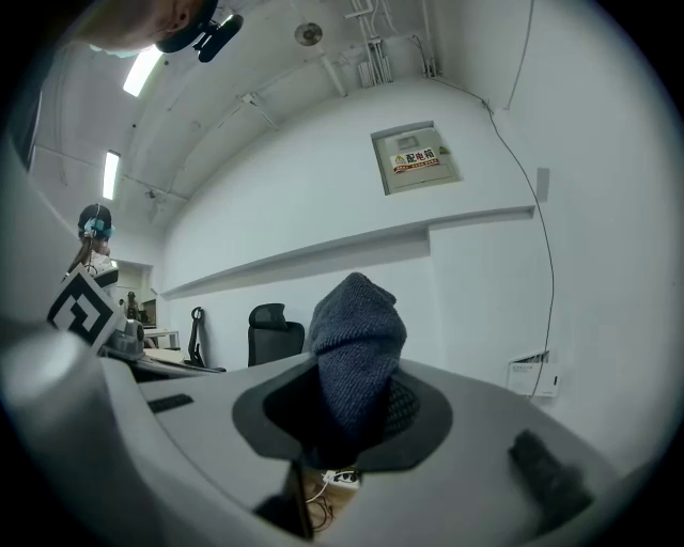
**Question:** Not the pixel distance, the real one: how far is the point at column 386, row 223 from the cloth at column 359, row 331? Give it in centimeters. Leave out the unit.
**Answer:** 85.0

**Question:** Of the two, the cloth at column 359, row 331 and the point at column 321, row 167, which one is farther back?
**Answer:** point at column 321, row 167

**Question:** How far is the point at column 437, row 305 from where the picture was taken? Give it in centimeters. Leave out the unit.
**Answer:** 85.7

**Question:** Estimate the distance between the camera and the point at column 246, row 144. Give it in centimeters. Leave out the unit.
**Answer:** 158.1

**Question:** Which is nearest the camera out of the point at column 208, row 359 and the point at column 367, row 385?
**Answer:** point at column 367, row 385

